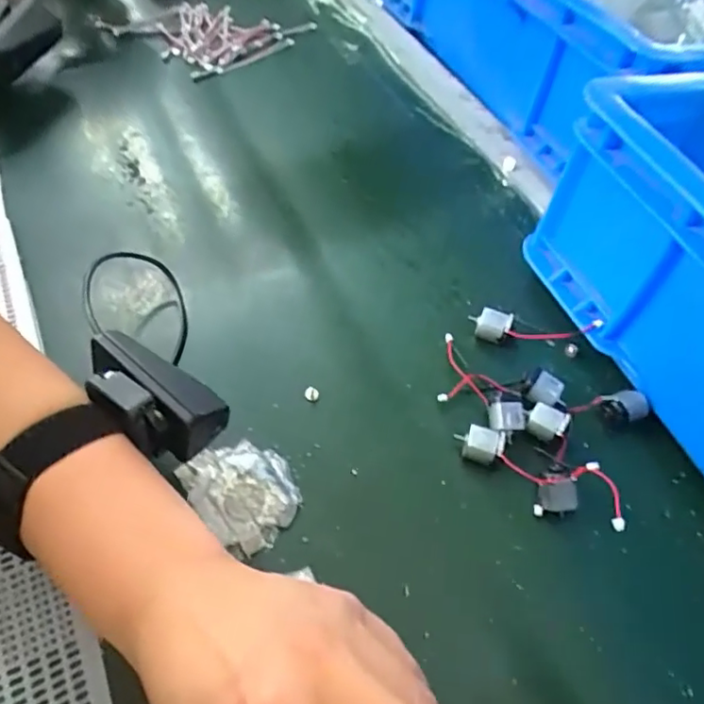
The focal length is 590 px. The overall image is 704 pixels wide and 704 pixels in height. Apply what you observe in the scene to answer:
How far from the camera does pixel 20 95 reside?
1.660ft

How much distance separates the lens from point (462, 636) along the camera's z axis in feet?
0.927

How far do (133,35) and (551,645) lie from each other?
2.069ft

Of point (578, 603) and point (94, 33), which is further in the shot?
point (94, 33)

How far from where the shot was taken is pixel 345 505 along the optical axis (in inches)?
12.50

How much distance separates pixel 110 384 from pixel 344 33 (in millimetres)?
533

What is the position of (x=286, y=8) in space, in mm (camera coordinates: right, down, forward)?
(-78, -408, 701)

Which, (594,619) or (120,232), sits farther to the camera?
(120,232)

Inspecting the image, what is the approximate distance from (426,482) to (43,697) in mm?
204

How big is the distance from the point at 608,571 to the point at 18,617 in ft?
0.948

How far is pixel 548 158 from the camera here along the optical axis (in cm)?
45.9

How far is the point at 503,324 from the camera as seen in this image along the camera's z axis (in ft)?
1.222

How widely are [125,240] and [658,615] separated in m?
0.390

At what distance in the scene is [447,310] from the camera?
39.7 cm

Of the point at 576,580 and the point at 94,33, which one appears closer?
the point at 576,580

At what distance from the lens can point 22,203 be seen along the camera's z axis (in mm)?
437

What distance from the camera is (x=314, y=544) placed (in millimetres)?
305

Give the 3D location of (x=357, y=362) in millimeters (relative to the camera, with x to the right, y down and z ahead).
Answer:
(3, 7, 379)

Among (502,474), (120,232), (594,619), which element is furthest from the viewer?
(120,232)

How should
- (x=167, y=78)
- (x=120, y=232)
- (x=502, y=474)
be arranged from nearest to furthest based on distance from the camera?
(x=502, y=474)
(x=120, y=232)
(x=167, y=78)

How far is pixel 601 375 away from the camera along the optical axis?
1.199 feet

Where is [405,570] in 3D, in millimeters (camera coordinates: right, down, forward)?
(27, 111, 299)

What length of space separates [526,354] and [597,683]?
188 mm
